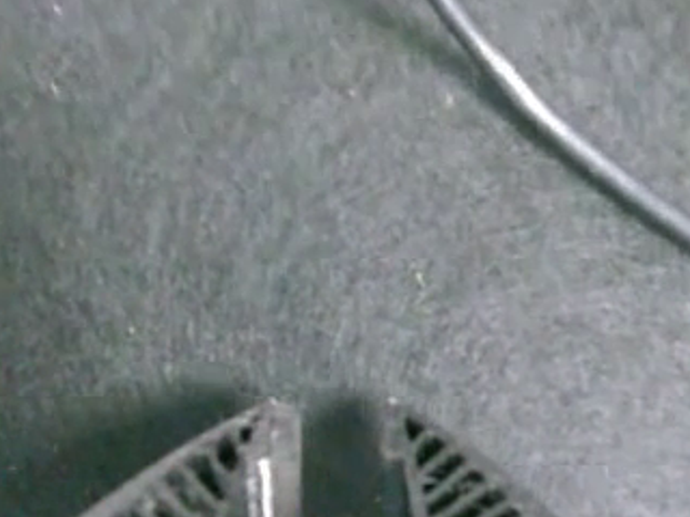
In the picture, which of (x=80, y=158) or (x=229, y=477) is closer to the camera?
(x=229, y=477)

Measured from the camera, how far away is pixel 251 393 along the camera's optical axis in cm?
15.3

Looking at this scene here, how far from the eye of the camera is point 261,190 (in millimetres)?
158

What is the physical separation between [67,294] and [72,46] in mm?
43

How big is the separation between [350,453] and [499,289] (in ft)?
0.110

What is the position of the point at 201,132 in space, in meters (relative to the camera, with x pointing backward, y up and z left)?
(-0.162, 0.021, 0.024)

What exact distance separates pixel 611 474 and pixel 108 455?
77 millimetres

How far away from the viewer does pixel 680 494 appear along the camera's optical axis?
13.9 centimetres

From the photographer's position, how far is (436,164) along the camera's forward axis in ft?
0.506

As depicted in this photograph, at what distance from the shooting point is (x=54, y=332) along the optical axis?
0.161m

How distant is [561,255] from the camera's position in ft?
0.486

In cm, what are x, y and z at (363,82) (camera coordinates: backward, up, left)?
(-15.9, 2.8, -0.3)

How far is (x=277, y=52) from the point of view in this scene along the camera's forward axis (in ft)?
0.533

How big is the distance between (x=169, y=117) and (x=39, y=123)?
0.023m

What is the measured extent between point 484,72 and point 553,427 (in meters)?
0.056

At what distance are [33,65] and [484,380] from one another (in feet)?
0.308

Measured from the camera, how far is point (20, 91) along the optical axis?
0.170 metres

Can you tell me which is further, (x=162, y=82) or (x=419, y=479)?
(x=162, y=82)

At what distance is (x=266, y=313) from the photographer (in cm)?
15.4

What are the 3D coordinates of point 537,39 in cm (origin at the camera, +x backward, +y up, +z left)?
(-15.5, 3.4, -3.0)
